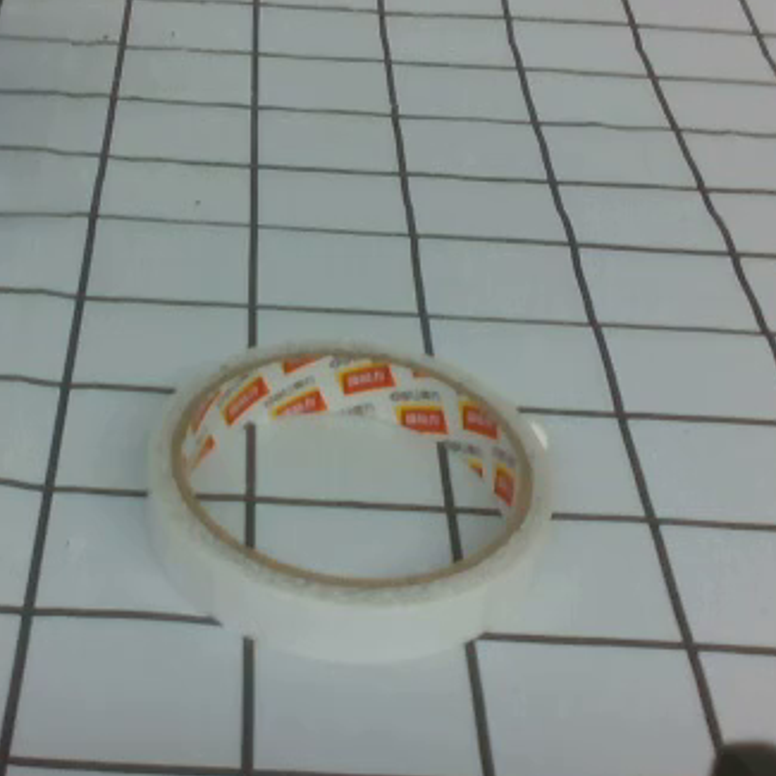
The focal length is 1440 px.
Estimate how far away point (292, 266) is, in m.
0.455
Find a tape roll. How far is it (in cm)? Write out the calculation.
Position in the image: (290, 607)
Endpoints: (149, 503), (550, 503)
Apparent span = 550 - 149 = 401 px
True span ≈ 9.8 cm
Depth = focal length · true span / apparent span = 1440 · 9.8 / 401 = 35.2 cm
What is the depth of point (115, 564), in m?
0.350
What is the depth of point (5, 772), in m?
0.303
